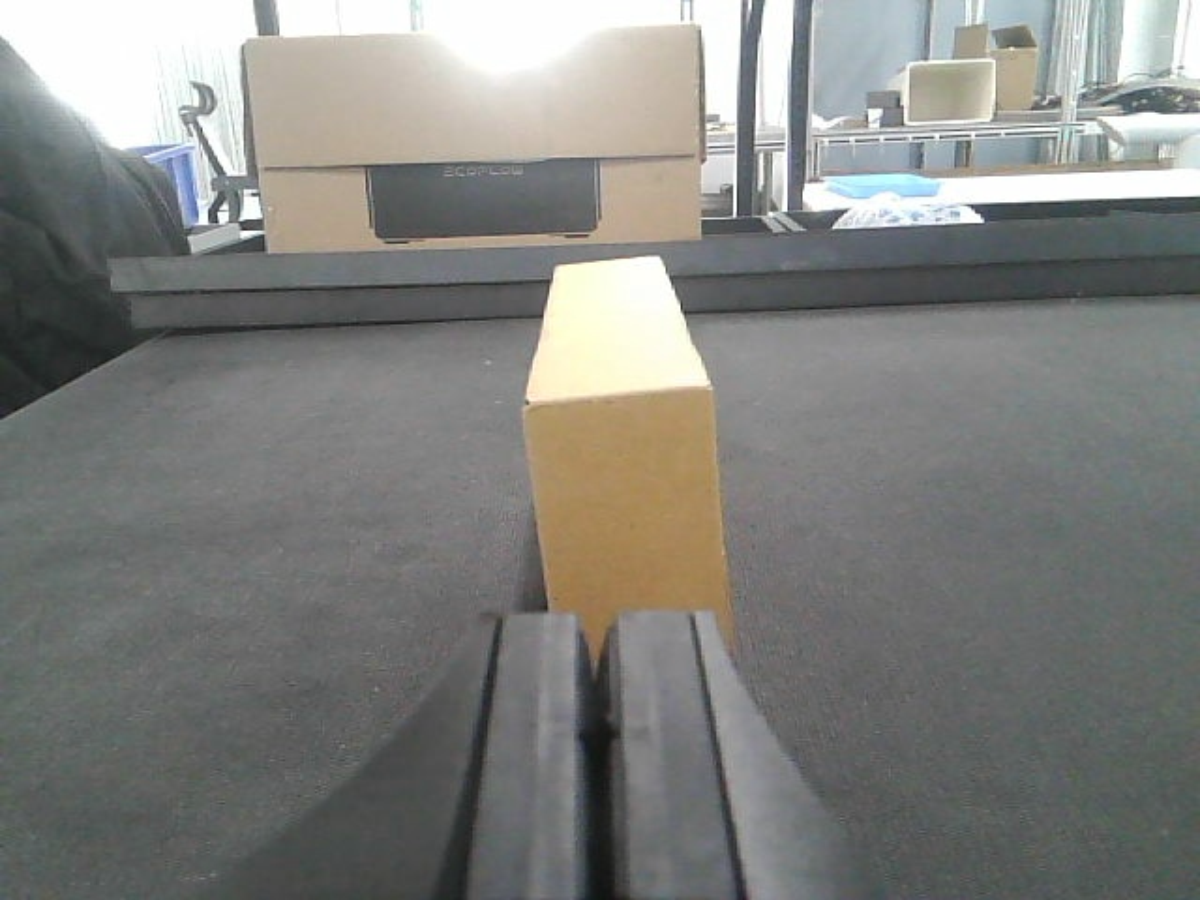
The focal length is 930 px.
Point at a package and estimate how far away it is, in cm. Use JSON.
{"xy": [623, 441], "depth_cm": 26.9}
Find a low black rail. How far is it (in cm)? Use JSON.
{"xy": [750, 263], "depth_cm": 98.2}
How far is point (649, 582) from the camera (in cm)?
29.8
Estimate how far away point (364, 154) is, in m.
0.971
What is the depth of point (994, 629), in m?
0.402
